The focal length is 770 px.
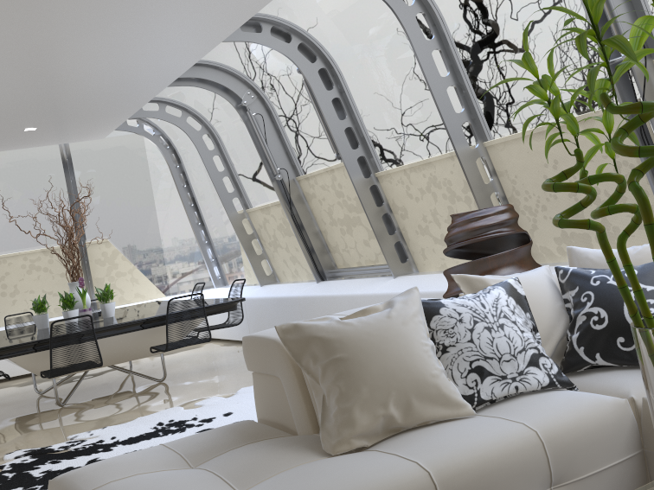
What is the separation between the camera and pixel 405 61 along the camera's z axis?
6.29 meters

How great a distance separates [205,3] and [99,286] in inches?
273

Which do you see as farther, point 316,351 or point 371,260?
point 371,260

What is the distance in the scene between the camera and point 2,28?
497 cm

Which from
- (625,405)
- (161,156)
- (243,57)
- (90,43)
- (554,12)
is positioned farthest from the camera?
(161,156)

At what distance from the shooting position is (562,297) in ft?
11.3

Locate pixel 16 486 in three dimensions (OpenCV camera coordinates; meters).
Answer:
(-1.93, 1.50, 4.81)

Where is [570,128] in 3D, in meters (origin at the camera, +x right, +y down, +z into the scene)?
(0.54, -0.26, 1.68)

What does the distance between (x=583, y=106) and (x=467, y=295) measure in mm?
2474

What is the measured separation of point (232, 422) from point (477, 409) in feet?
9.89

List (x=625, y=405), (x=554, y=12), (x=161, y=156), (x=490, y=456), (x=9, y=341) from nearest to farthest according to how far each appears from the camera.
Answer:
(x=490, y=456) → (x=625, y=405) → (x=554, y=12) → (x=9, y=341) → (x=161, y=156)

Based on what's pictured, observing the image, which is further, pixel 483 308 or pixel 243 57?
pixel 243 57

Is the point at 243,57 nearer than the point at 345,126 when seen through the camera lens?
No

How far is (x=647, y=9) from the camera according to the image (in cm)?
440

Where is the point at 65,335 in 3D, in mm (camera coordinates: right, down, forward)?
(-2177, 755, 6423)

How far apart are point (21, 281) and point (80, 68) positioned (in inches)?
218

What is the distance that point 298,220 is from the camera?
8.57 m

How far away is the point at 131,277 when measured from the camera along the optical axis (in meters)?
11.3

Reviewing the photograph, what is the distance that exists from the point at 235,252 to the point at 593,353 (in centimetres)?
822

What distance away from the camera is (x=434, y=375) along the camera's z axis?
2.79m

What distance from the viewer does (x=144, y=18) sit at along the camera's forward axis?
5237mm

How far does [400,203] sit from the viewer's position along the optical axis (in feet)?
23.3

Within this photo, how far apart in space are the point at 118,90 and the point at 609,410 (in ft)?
18.8
